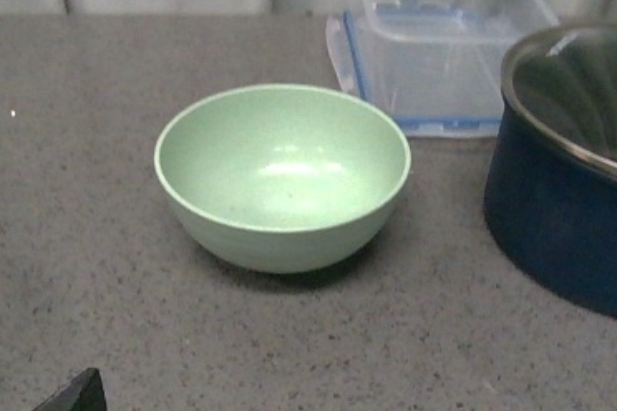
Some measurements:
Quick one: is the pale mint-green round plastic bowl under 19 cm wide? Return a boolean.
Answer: true
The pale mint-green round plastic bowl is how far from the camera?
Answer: 40.7 cm
